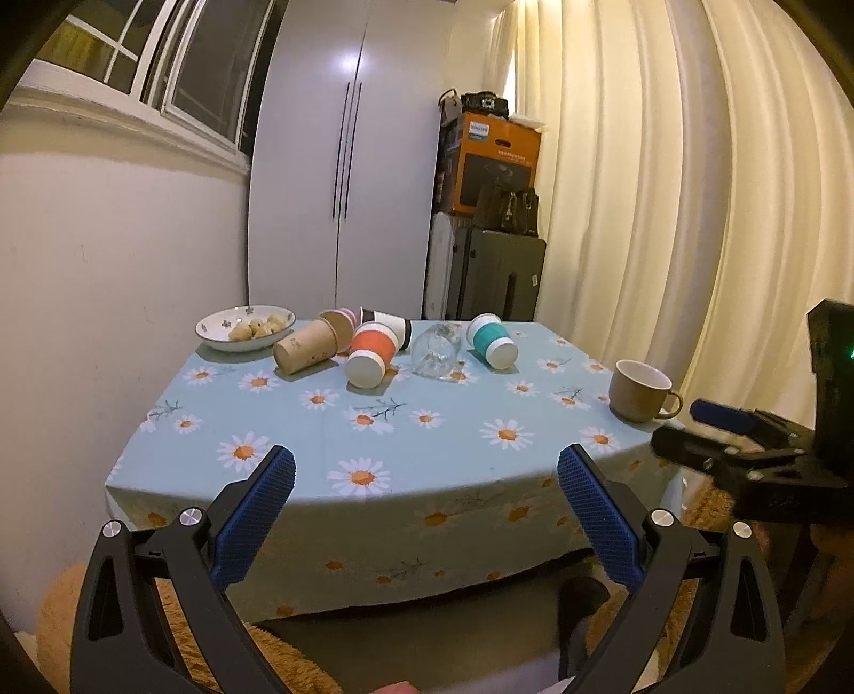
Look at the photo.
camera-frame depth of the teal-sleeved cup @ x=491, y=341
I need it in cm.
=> Around 55.1 cm.
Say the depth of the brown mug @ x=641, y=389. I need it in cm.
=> Around 39.9 cm.
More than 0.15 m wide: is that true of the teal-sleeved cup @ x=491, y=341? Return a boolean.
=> False
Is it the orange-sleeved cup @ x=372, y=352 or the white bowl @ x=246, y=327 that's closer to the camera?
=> The orange-sleeved cup.
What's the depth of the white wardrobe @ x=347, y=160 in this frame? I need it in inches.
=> Around 58.2 in.
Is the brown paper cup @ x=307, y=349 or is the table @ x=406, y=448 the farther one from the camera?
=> The brown paper cup.
